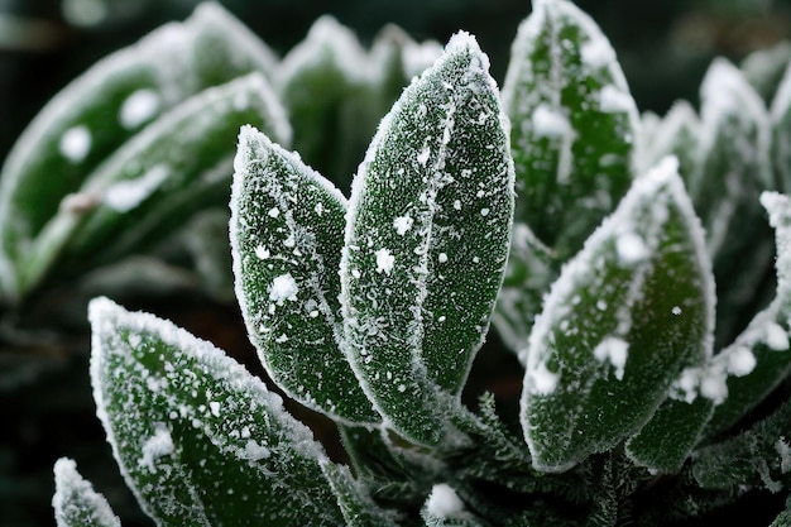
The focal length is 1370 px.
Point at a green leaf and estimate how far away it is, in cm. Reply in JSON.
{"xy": [428, 242], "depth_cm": 16.9}
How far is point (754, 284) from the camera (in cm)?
22.1
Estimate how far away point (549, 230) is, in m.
0.213
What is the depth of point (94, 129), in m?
0.247
